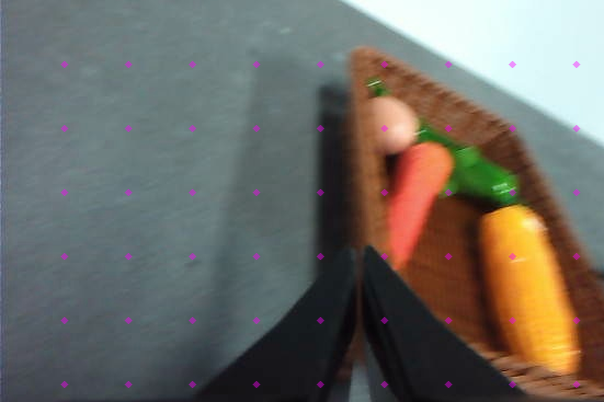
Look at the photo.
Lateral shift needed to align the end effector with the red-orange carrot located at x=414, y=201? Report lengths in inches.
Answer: right 1.4 in
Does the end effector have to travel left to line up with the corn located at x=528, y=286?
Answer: nope
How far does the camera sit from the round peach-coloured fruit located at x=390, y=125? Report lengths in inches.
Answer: approx. 15.7 in
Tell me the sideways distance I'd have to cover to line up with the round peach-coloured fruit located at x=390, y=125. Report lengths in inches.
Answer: right 1.0 in
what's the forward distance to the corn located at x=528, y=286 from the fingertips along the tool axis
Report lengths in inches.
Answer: approx. 6.2 in
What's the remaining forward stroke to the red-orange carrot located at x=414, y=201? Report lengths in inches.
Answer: approx. 7.6 in
